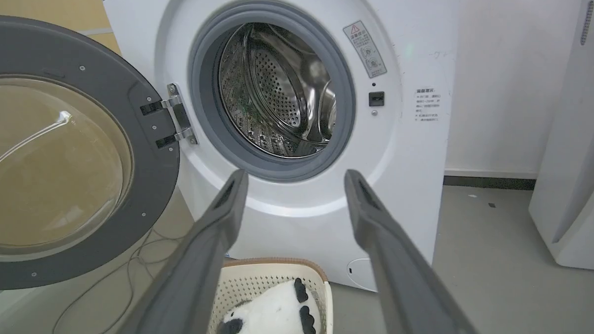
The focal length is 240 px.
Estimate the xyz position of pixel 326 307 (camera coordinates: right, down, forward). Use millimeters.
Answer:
(50, 242, 424)

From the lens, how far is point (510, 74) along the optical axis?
2.230 feet

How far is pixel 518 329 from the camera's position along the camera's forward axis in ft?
1.576

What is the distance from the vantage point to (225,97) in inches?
22.56

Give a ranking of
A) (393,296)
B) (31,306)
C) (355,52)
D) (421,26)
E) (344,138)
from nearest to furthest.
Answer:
1. (393,296)
2. (421,26)
3. (355,52)
4. (344,138)
5. (31,306)

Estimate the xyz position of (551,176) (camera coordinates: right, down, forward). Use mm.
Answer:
(630, 25, 592)

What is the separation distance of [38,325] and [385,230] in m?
1.081

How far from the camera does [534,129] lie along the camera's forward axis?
2.358 ft

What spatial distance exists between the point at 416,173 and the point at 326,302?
0.270 metres

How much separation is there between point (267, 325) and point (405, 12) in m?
0.548

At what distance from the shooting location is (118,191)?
17.65 inches

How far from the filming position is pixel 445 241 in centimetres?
69.9

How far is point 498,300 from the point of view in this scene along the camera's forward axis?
0.538 m

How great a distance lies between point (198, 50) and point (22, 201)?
386mm

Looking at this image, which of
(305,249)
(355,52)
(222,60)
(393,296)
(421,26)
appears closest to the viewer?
(393,296)

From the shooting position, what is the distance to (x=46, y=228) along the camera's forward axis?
39.7 cm

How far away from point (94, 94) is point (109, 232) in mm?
272

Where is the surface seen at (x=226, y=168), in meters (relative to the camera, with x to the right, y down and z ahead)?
(-0.165, 0.003, 0.566)

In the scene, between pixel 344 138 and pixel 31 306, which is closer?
pixel 344 138

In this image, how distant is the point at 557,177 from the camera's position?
0.563m

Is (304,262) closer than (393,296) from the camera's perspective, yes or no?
No

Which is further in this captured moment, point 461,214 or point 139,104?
point 461,214

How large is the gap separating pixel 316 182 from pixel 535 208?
65.7 cm
